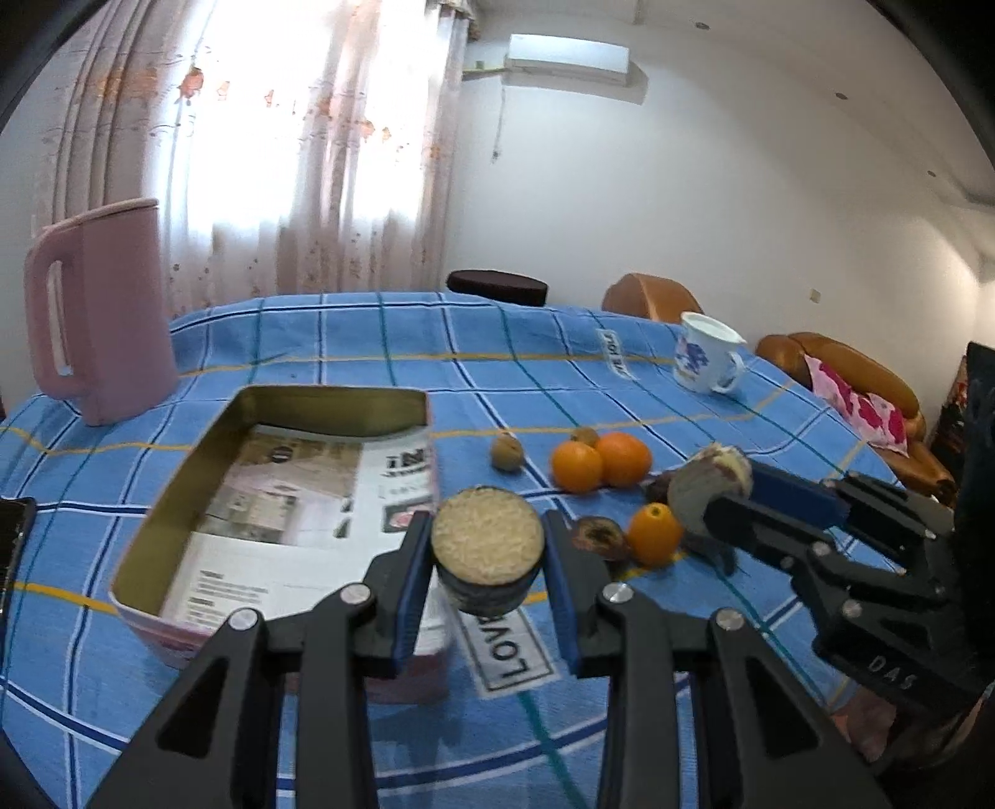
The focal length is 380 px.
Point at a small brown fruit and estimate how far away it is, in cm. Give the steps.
Location: (507, 453)
Edge pixels: (507, 432), (507, 473)
Apparent size = 473 − 432 = 41 px
Actual size ≈ 3.0 cm
Depth = focal length × actual size ÷ apparent size = 380 × 3.0 ÷ 41 = 27.8 cm
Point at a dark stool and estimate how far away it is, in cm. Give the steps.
Location: (498, 287)
Edge pixels: (447, 276), (547, 295)
Apparent size = √((547 − 447)² + (295 − 276)²) = 102 px
Actual size ≈ 57.9 cm
Depth = focal length × actual size ÷ apparent size = 380 × 57.9 ÷ 102 = 215.7 cm
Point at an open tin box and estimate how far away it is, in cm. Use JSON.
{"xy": [398, 408], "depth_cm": 27.3}
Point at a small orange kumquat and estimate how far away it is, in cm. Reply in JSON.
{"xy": [653, 534], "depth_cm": 19.5}
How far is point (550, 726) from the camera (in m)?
0.121
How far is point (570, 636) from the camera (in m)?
0.069
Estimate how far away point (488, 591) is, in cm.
9.4
